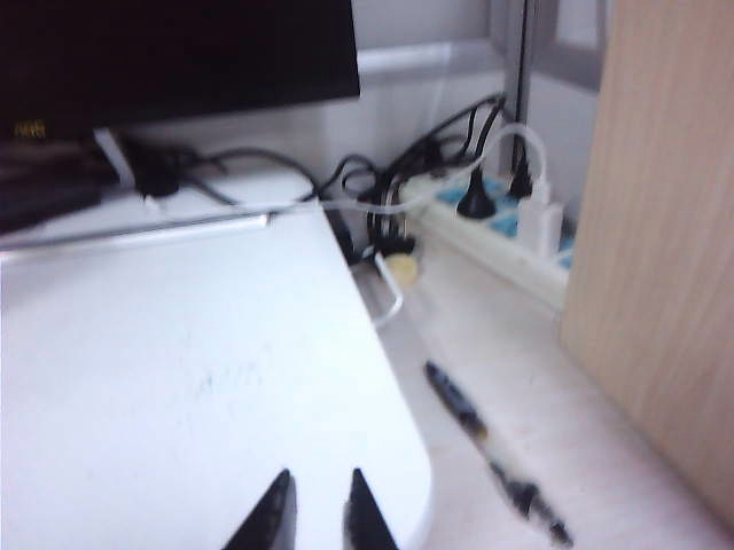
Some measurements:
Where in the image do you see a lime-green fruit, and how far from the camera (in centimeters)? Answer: not in frame
Find a wooden panel and give the pixel. Answer: [665, 229]
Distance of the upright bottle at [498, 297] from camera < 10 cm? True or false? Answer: can't see any upright bottle
Of the spot at [387, 188] and the pen at [493, 458], which has the smaller depth? Answer: the pen at [493, 458]
